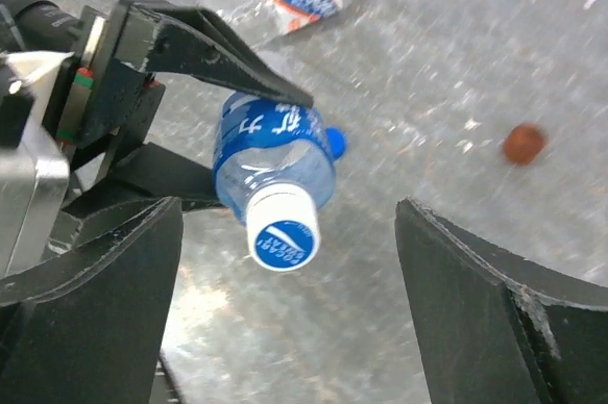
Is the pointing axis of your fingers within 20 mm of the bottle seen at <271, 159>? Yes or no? No
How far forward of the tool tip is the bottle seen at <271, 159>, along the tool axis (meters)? 0.051 m from the fingertips.
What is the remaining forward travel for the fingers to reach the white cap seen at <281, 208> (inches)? Around 0.7 in forward.
